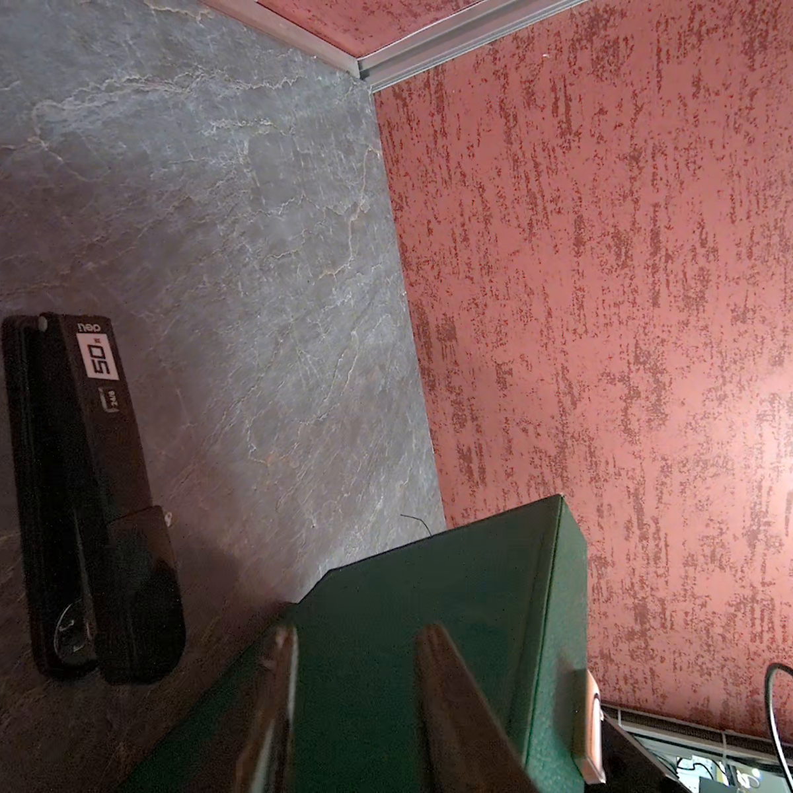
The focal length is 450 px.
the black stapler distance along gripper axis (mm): 76
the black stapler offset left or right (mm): 102 to the left
